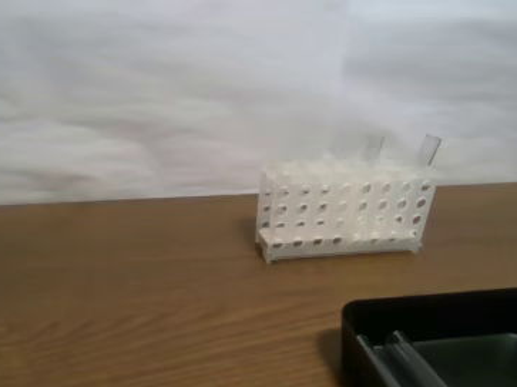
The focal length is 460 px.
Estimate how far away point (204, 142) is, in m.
0.600
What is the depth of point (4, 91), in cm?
52.5
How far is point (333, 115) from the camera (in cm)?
61.0
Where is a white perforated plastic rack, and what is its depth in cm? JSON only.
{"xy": [341, 207], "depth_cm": 47.0}
